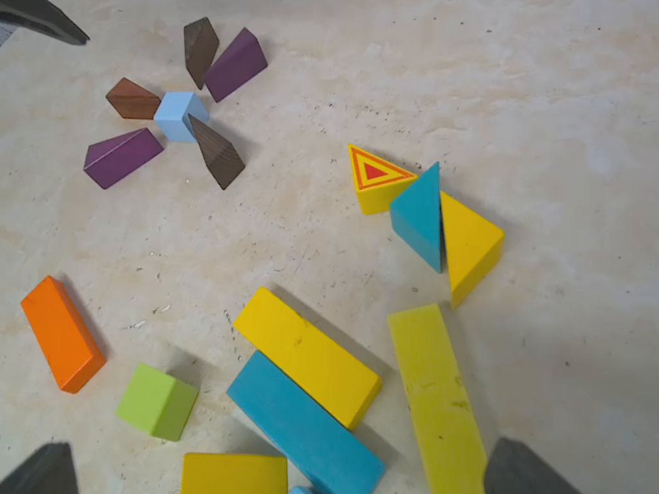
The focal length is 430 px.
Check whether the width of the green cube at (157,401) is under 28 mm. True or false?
False.

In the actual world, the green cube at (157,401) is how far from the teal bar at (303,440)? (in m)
Looks like 0.083 m.

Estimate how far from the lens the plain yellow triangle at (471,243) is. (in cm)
The depth is 22.9 cm.

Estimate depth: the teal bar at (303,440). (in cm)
It's 22.2 cm away.

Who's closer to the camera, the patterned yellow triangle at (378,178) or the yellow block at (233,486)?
The yellow block is closer.

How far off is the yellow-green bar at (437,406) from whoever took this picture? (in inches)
8.3 in or so.

